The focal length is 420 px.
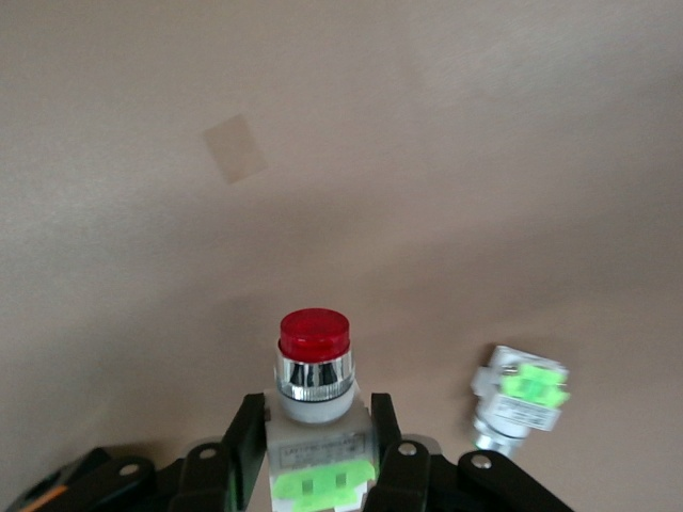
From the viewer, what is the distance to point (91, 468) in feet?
0.822

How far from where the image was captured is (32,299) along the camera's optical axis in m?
0.235

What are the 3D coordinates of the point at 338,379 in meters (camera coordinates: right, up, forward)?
(-0.002, -0.040, 0.139)

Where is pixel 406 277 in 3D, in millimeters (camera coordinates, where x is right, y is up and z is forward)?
(34, -10, 232)

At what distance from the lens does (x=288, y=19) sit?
0.645ft

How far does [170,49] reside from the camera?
7.87 inches

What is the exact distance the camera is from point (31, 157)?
8.40 inches

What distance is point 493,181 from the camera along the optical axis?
0.714 ft

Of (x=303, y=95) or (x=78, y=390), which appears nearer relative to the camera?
(x=303, y=95)

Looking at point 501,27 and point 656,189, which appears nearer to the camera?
point 501,27

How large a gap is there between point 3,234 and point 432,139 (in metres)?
0.237

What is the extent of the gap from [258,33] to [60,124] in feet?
0.366

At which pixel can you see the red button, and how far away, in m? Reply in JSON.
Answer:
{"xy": [315, 395], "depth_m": 0.137}

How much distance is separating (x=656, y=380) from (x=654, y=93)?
0.167 m

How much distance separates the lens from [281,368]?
14.1 cm

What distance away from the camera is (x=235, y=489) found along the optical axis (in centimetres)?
11.8

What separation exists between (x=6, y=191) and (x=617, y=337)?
1.152 ft

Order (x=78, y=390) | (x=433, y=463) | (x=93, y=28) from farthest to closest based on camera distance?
(x=78, y=390), (x=93, y=28), (x=433, y=463)
